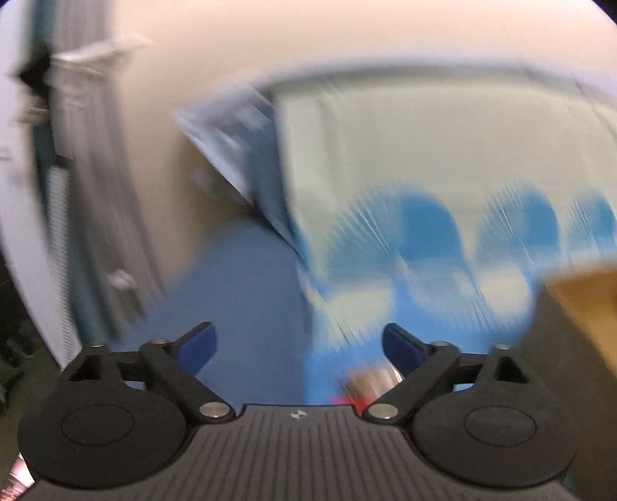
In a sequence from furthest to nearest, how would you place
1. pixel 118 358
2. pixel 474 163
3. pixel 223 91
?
pixel 223 91 → pixel 474 163 → pixel 118 358

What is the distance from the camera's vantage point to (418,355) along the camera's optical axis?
10.1 cm

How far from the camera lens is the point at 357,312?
1.579 ft

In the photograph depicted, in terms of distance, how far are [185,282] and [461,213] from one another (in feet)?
1.597

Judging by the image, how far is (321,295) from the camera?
53.6 centimetres

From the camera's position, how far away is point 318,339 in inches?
17.48

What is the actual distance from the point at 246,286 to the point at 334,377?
0.559ft

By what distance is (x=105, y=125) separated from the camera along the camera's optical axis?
579 mm

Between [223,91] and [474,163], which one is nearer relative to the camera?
[474,163]

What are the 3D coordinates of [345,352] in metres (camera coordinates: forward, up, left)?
(0.406, -0.139, -0.066)

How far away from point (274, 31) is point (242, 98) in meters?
0.241

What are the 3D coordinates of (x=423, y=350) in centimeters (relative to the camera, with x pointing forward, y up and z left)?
(9.9, -3.5, -4.7)

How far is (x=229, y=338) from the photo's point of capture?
0.248 m

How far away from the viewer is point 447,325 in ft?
1.340

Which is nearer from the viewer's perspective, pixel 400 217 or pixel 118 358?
pixel 118 358

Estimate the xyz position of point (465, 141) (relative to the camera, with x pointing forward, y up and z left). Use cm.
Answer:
(45.4, 22.4, -31.8)

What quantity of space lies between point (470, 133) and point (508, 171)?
0.115m

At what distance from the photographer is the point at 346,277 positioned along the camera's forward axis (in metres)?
0.534

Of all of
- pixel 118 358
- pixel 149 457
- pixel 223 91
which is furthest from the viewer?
pixel 223 91

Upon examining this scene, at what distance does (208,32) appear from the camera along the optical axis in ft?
1.766

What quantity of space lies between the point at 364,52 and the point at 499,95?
0.301m

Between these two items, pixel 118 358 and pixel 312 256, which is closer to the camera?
pixel 118 358

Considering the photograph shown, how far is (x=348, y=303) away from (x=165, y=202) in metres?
0.572
